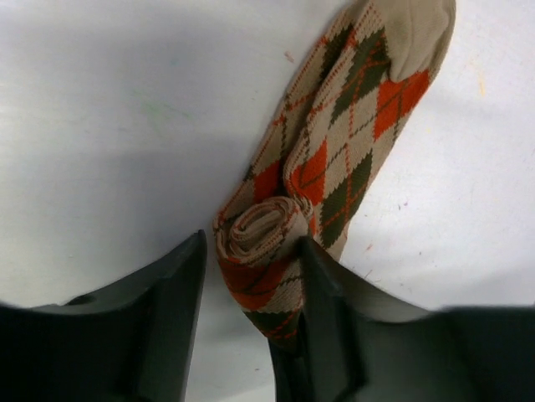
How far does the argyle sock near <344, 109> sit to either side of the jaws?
4.4 centimeters to the right.
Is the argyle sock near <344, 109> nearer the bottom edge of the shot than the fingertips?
No.
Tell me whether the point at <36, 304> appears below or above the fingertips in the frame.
Below.
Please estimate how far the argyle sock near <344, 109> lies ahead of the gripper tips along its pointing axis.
5.6 centimeters.
